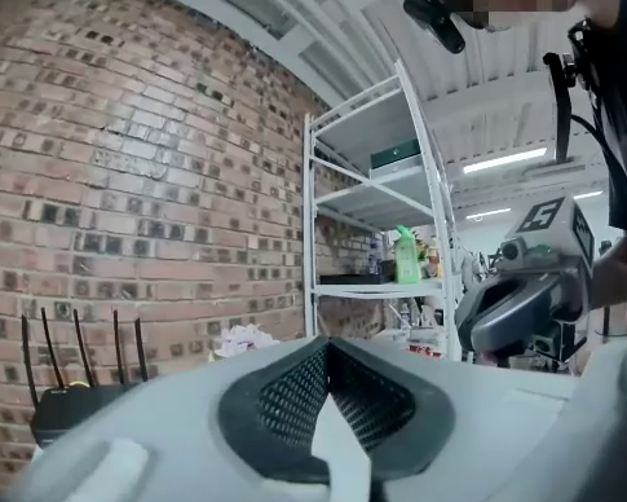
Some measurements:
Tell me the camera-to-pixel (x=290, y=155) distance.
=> Its depth is about 0.940m.
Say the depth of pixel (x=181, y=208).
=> 0.564m or so.
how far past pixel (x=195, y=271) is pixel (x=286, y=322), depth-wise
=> Roughly 0.245m.
